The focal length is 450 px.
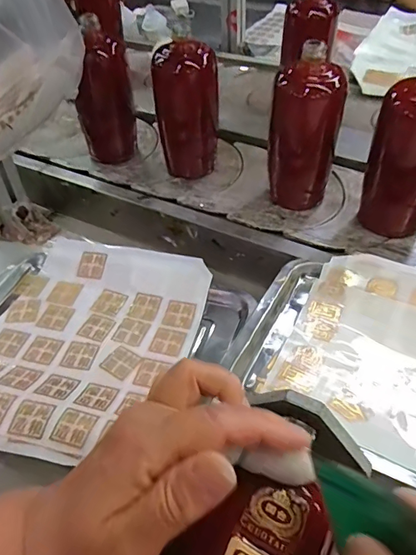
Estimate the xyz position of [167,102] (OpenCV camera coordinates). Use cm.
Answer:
(-5.2, -22.5, 57.3)

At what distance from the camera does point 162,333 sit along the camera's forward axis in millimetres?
472

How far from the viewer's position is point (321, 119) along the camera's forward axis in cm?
50.4

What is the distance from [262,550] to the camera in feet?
0.653

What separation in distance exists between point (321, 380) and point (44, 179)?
1.570 feet

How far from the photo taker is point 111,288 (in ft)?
1.683

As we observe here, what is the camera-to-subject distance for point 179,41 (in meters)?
0.534

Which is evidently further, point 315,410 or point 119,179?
point 119,179

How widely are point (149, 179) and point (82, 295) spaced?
0.205 metres

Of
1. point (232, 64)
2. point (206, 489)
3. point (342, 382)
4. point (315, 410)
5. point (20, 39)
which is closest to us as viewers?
point (206, 489)

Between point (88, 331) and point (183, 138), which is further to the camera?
point (183, 138)

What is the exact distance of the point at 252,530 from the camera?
203 millimetres

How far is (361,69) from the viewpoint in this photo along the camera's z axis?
79.8 cm

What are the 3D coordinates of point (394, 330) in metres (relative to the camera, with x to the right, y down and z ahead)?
(0.168, 0.047, 0.403)

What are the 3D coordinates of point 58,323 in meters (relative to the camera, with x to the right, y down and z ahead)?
(-0.161, 0.049, 0.479)

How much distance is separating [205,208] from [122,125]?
18.8 cm

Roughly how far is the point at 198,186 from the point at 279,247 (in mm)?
181

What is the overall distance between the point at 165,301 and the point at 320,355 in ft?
0.614

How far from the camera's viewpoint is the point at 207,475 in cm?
18.4

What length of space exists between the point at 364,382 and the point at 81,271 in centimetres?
33.4

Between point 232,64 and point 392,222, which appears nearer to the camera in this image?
point 392,222

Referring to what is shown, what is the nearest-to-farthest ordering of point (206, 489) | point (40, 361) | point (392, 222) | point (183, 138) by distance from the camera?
1. point (206, 489)
2. point (40, 361)
3. point (392, 222)
4. point (183, 138)

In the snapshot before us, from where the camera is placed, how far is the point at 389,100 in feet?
1.490
